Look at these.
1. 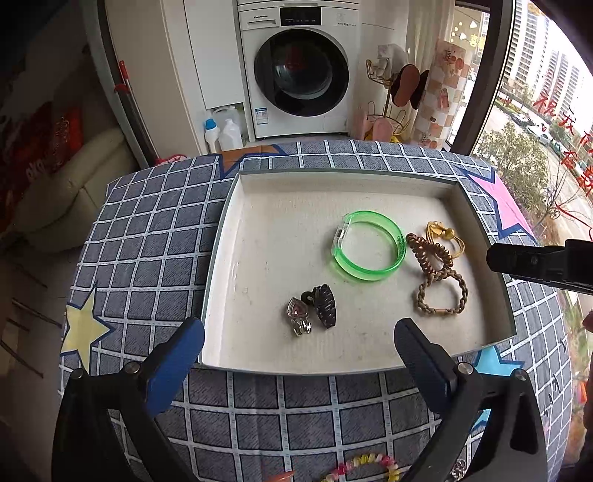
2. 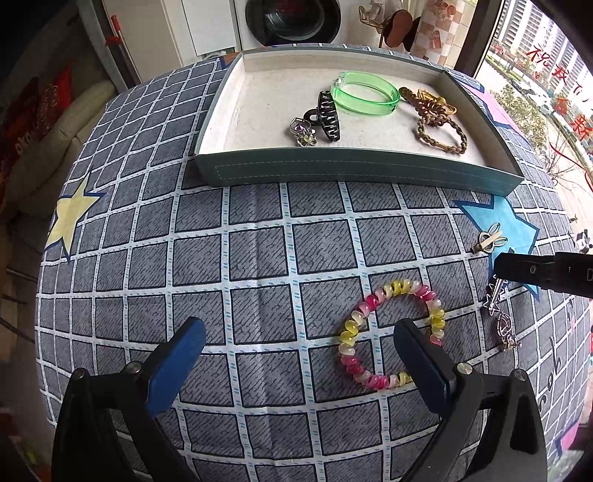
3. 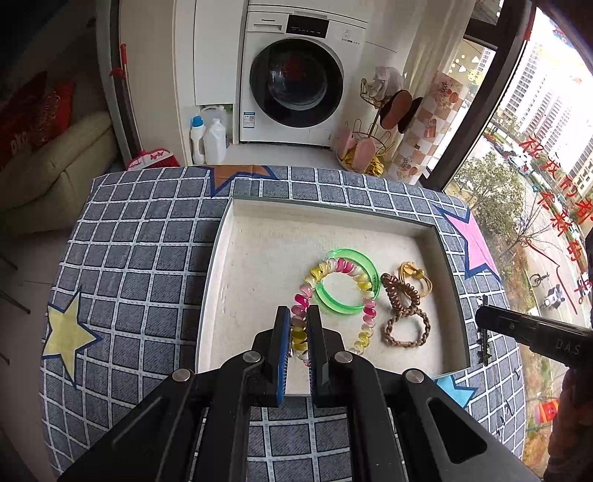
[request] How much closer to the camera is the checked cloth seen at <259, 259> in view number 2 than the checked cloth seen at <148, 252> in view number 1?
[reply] 96 mm.
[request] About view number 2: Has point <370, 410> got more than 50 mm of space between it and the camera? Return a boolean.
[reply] True
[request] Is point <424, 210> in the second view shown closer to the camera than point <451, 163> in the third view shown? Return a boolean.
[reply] True
